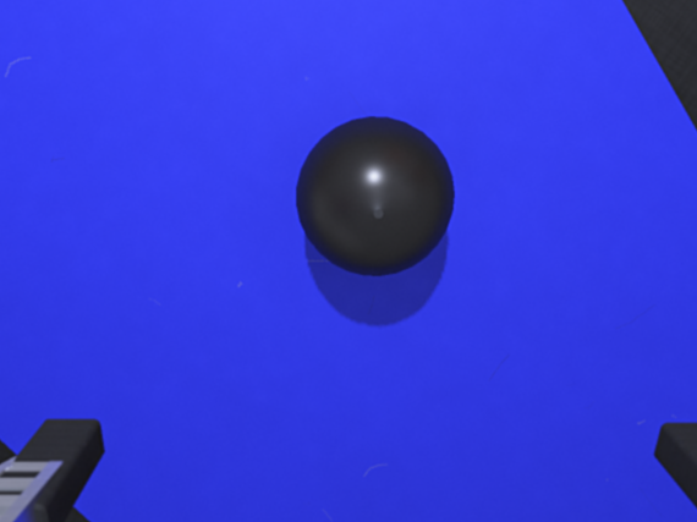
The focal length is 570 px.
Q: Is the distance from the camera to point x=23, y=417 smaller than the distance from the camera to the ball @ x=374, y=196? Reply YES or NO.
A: NO
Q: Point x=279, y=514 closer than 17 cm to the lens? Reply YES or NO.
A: NO
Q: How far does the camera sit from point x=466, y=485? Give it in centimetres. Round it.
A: 30 cm
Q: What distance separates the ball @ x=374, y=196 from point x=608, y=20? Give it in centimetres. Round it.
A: 13 cm
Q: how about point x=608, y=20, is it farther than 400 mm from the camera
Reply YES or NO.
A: NO
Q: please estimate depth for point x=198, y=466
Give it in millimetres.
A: 302 mm
